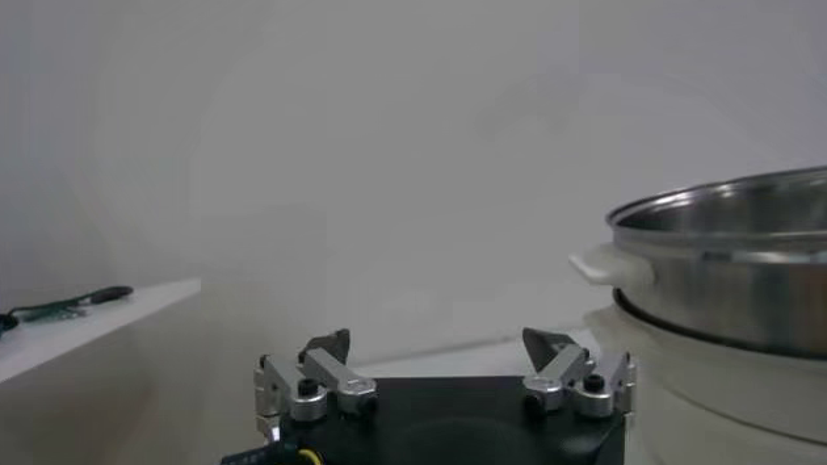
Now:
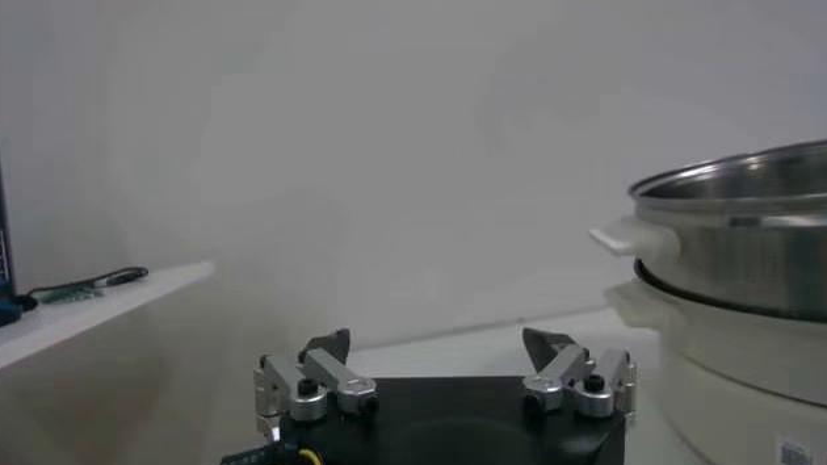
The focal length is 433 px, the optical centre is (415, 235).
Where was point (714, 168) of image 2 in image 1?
[689, 195]
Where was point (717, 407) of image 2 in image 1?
[692, 434]
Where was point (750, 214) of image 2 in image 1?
[721, 249]
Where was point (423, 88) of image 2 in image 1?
[411, 109]
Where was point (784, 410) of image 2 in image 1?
[754, 439]
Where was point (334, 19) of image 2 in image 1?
[323, 39]
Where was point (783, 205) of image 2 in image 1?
[752, 242]
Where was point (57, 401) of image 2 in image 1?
[37, 418]
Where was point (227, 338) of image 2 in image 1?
[213, 354]
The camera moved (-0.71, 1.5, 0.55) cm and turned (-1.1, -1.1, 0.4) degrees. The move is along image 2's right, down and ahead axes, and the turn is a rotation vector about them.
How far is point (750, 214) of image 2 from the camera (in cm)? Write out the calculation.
In image 1: (721, 249)
Lens distortion: small
Without the rotation = (721, 249) rotated by (1.1, 1.1, -0.4) degrees = (734, 239)
Parallax in y = 239 - 214 = 25 px
Pixels from centre = 239 - 235 = 4 px
Depth = (focal length · move down - pixels from centre · move ahead) / parallax = (433 · 1.5 - 4 · 0.55) / 25 = (649.5 - 2.2) / 25 = 647.3 / 25 = 25.9 cm
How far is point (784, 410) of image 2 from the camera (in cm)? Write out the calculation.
In image 1: (754, 439)
Lens distortion: small
Without the rotation = (754, 439) rotated by (1.1, 1.1, -0.4) degrees = (766, 430)
Parallax in y = 430 - 410 = 20 px
Pixels from centre = 430 - 235 = 195 px
Depth = (focal length · move down - pixels from centre · move ahead) / parallax = (433 · 1.5 - 195 · 0.55) / 20 = (649.5 - 107.25) / 20 = 542.25 / 20 = 27.1 cm
